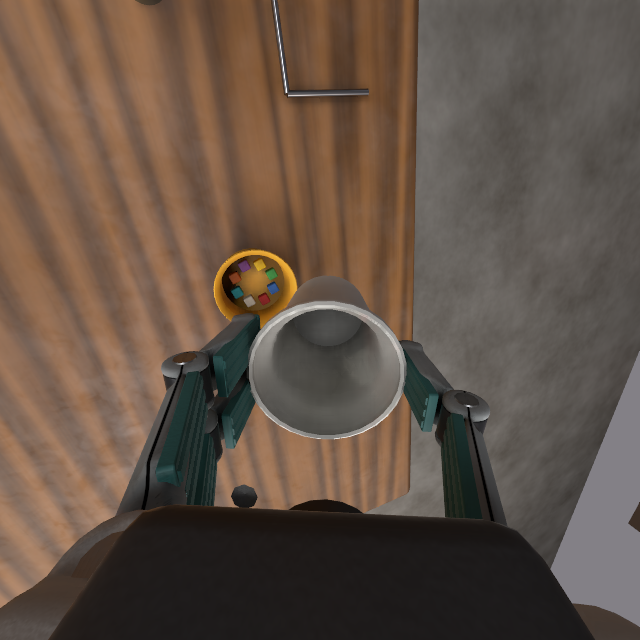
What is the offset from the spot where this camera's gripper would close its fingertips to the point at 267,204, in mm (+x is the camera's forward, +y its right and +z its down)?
(227, -76, -183)

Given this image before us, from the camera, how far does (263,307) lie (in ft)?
1.319

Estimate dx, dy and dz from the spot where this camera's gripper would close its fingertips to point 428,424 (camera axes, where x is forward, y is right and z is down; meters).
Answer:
(-0.030, 0.039, 0.017)

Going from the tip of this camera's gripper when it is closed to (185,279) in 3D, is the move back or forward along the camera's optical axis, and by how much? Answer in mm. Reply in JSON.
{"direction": "forward", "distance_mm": 228}

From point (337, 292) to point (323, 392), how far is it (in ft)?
0.205

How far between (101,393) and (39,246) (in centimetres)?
20.7

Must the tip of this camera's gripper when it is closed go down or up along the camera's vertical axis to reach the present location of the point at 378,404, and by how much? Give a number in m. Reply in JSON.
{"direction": "down", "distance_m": 0.021}

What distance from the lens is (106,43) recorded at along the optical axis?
0.864 feet

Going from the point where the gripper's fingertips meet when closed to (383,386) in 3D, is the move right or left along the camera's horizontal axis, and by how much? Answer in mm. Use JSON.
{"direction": "right", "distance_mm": 30}

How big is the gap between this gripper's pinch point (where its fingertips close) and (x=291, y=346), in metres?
0.059

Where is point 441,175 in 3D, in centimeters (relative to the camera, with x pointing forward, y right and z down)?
(132.4, 62.2, -74.0)

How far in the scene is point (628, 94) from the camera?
1501 millimetres

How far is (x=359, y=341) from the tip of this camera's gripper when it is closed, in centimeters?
6.9

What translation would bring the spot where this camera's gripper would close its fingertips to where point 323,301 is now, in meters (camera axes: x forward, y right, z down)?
(-0.021, -0.002, -0.031)

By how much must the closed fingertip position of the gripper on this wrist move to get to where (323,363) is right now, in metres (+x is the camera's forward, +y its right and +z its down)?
(0.061, -0.001, 0.009)

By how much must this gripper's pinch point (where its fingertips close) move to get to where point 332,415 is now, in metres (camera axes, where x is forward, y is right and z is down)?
(0.013, 0.003, 0.030)

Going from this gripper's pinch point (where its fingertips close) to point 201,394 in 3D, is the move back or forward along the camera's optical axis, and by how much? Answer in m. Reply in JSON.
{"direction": "back", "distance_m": 0.046}

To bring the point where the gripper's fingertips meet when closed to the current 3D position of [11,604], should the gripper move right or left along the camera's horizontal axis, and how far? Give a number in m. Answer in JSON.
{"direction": "left", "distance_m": 0.040}

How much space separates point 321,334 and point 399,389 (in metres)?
0.100

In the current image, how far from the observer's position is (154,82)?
0.283 m
